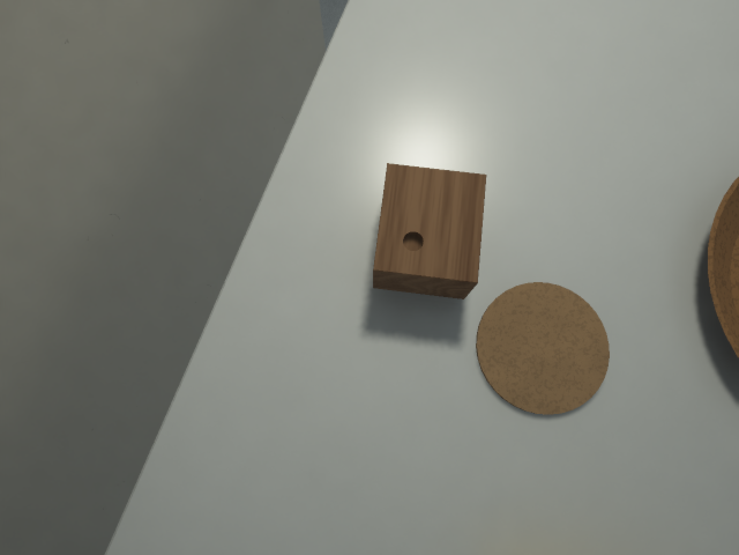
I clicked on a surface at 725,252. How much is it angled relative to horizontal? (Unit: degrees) 39
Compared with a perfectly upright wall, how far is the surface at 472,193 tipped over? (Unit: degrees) 90
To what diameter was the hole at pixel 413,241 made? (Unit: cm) 1.3
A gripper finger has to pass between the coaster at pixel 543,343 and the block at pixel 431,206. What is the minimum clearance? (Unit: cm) 1.7
